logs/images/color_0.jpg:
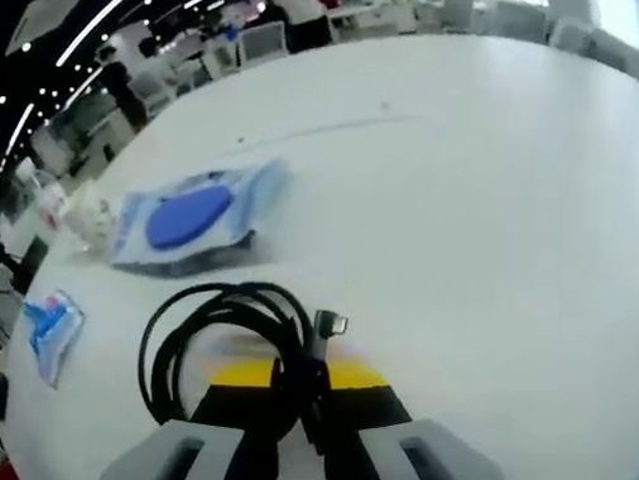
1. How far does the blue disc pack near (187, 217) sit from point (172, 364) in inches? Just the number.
5.4
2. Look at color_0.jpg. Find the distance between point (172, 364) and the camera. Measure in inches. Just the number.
5.8
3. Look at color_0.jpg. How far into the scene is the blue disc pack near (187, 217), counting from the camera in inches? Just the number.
9.0
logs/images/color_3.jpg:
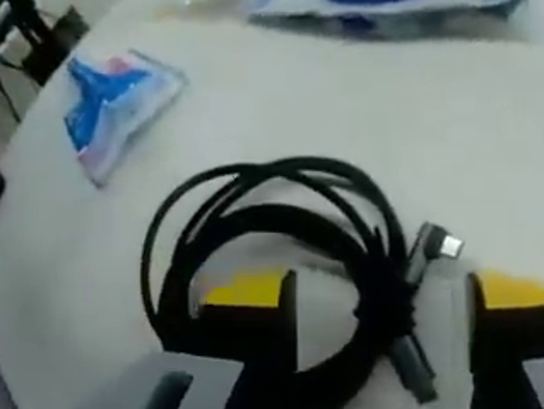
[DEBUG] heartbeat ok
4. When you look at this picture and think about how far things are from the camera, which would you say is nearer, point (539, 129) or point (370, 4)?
point (539, 129)
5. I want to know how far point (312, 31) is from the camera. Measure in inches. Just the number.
8.7
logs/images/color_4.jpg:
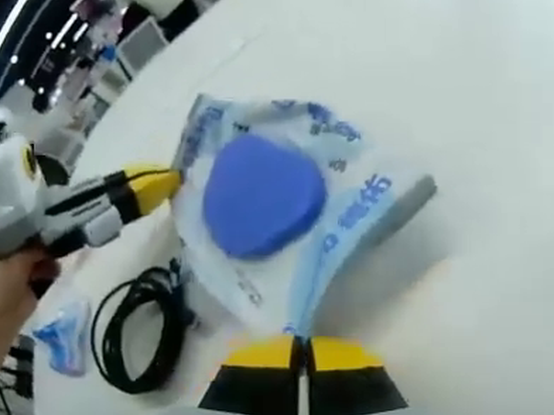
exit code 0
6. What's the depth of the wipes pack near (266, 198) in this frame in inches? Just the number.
6.5
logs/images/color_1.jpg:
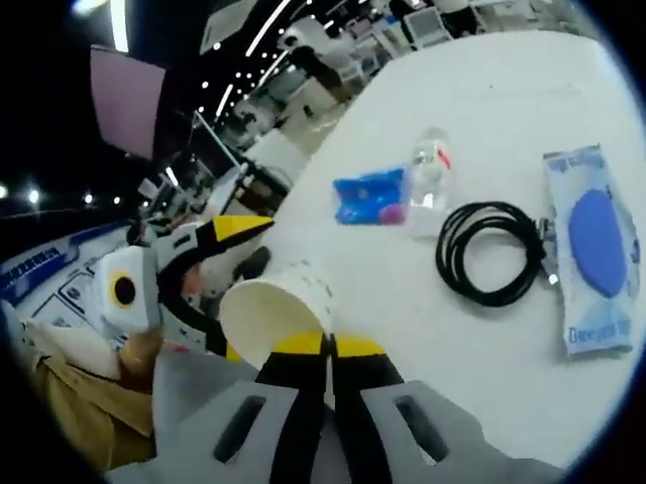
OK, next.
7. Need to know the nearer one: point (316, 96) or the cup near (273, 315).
cup near (273, 315)
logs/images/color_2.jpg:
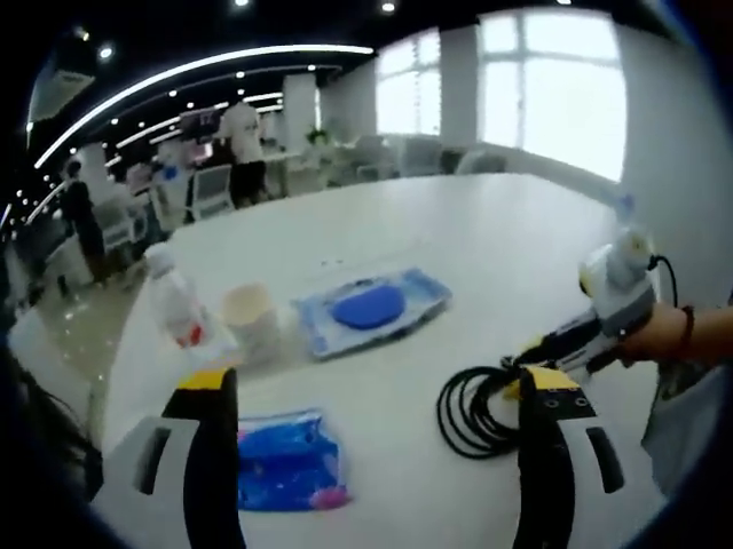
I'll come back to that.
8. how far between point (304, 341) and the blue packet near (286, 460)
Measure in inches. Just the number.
6.7
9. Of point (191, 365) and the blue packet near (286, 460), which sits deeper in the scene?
point (191, 365)
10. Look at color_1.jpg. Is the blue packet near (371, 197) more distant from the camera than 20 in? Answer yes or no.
no
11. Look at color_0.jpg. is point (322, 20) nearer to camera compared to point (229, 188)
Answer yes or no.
no
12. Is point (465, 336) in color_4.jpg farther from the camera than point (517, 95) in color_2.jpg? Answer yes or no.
no
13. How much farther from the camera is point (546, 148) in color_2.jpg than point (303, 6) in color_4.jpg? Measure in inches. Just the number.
53.3
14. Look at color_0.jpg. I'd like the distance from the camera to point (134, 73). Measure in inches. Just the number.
74.9
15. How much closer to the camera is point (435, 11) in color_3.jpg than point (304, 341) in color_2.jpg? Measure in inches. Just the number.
5.7
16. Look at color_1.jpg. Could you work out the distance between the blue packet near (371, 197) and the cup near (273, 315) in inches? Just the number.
9.7
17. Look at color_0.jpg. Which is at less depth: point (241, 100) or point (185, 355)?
point (185, 355)
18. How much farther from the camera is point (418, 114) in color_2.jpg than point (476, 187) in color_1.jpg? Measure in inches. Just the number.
113.1
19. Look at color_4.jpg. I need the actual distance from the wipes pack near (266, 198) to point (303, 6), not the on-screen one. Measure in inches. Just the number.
13.7
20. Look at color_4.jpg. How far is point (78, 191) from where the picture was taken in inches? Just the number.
8.5
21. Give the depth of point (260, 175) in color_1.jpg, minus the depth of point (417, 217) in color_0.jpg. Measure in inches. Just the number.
25.2
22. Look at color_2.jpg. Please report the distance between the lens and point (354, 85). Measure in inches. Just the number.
163.5
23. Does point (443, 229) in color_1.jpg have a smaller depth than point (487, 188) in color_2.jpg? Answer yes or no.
yes
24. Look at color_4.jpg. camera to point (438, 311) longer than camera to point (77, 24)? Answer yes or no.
no
